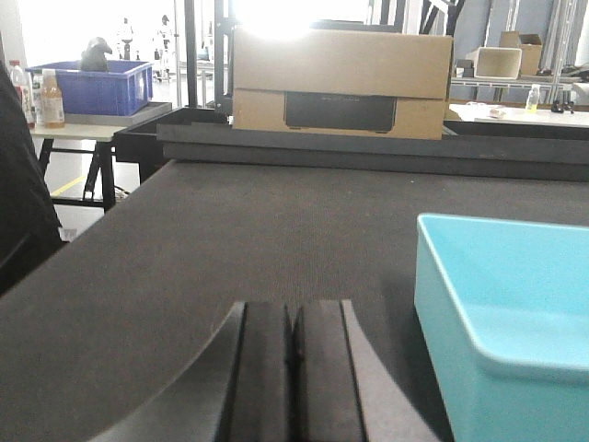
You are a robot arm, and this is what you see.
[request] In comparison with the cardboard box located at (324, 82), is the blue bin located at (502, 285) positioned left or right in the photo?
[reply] right
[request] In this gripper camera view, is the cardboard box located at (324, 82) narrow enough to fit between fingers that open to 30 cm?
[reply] Yes
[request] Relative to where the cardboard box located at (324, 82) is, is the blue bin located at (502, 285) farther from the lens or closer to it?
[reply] closer
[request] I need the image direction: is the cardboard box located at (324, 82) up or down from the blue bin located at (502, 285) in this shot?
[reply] up
